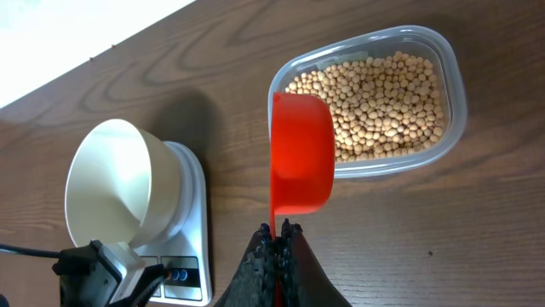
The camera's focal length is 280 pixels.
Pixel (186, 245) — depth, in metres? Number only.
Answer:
0.359
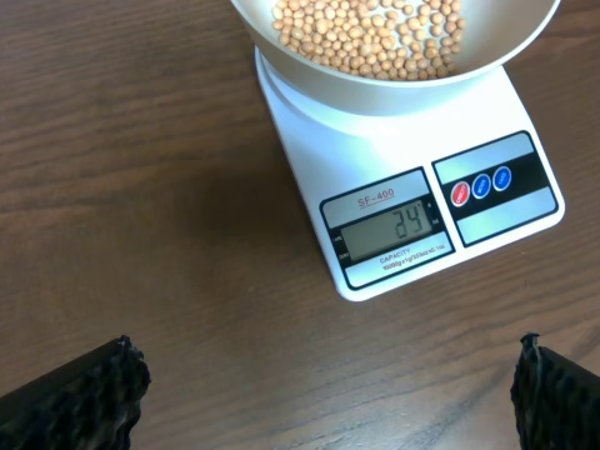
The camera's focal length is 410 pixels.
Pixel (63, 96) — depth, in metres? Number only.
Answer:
0.281
